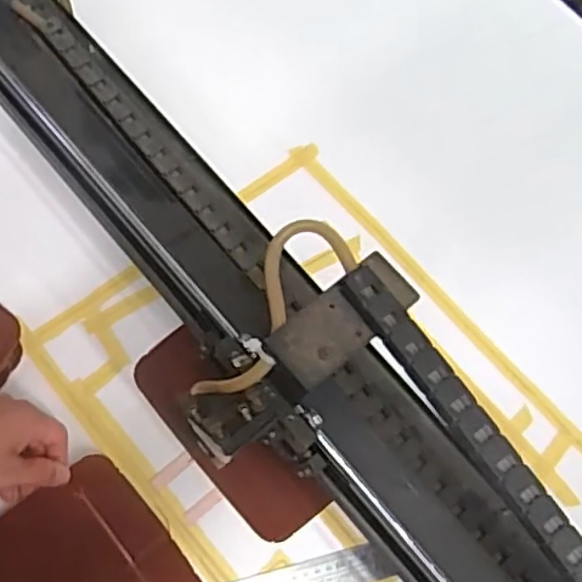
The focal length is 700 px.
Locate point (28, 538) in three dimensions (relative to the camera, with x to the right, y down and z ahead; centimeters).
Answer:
(-21.4, 20.2, 53.4)

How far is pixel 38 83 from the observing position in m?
0.51

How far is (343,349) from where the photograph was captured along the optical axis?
414mm

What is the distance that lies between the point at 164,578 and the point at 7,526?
0.14 m

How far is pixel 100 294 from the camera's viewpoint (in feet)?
2.03

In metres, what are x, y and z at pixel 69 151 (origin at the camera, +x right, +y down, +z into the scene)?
(-0.163, -0.101, 0.499)

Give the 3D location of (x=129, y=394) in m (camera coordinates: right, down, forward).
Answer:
(-0.143, 0.091, 0.591)

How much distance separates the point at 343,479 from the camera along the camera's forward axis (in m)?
0.45

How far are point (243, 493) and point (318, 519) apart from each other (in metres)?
0.07

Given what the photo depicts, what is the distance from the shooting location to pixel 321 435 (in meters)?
0.45

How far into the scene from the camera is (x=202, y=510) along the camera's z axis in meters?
0.57

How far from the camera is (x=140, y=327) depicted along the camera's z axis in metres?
0.61

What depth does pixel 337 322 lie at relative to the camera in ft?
1.37

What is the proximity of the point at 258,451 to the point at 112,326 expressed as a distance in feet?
0.56

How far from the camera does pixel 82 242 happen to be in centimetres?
62.8

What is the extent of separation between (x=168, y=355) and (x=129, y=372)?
0.04 m
